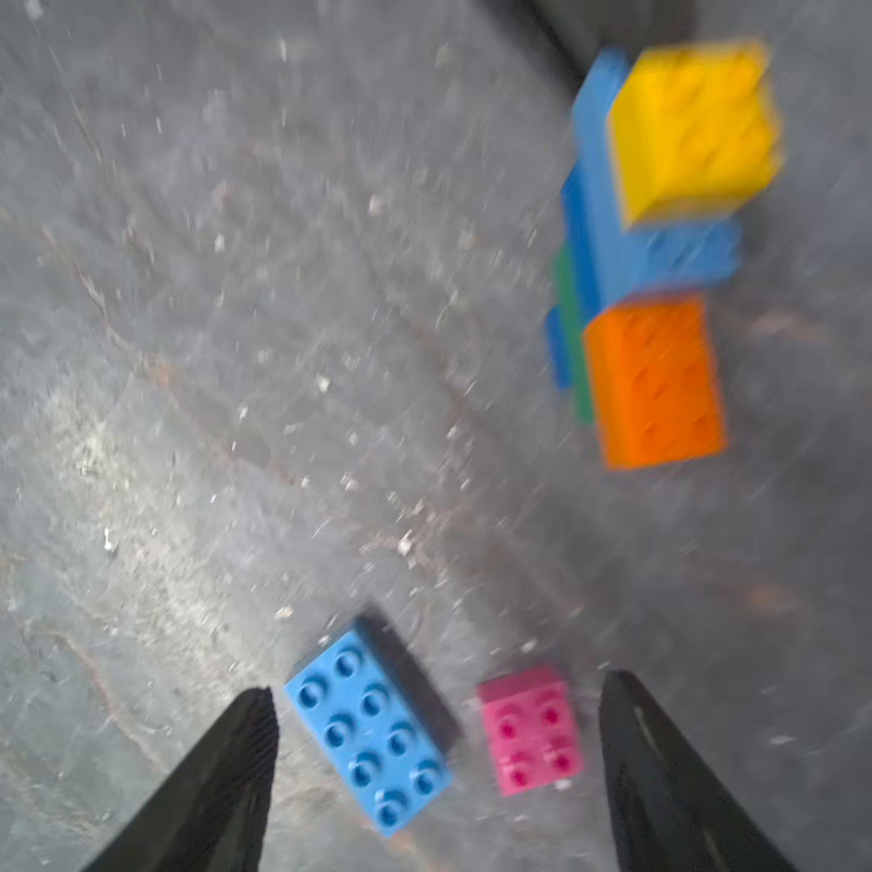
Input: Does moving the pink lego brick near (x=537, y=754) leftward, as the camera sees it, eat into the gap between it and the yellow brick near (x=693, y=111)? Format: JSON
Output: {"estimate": "no"}
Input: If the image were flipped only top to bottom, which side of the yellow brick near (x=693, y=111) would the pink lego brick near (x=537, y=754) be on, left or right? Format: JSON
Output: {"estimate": "left"}
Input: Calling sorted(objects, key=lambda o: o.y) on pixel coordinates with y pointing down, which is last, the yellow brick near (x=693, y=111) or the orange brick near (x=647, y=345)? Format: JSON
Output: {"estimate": "the orange brick"}
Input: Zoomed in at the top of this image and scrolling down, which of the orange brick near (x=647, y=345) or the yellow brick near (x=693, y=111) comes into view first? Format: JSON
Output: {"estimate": "the yellow brick"}
